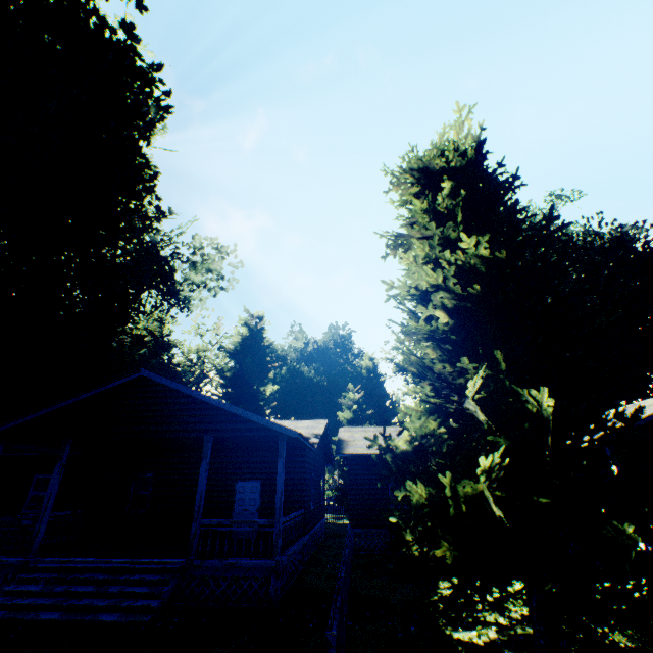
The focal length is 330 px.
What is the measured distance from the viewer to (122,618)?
7.72m

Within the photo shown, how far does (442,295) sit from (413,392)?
225cm

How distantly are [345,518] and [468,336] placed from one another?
32.4m

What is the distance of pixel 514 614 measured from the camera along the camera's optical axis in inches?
328

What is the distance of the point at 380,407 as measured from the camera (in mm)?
55250

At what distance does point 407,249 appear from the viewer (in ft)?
32.1

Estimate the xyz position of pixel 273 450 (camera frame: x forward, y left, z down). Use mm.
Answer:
(15250, 2454, 5790)

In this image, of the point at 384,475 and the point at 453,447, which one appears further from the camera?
the point at 384,475

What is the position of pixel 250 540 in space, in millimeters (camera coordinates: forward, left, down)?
(13453, 3132, 8808)

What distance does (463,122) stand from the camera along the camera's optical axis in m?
9.53

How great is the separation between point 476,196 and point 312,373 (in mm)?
49572

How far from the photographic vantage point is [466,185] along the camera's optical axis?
895 cm

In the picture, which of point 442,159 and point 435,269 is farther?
point 442,159

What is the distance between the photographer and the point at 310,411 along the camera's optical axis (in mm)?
56750

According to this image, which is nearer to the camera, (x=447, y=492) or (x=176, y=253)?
(x=447, y=492)

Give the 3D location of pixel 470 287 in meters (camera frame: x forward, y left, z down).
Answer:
(7.36, -3.25, -0.88)

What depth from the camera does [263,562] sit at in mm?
9109

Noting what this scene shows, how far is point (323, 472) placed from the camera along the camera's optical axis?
74.8 feet

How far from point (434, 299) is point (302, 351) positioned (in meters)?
66.3

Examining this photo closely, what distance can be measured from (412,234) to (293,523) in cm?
1068

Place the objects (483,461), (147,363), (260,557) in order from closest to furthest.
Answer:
1. (483,461)
2. (260,557)
3. (147,363)

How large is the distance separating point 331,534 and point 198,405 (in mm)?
17407

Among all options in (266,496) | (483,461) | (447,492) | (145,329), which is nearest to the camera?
(483,461)
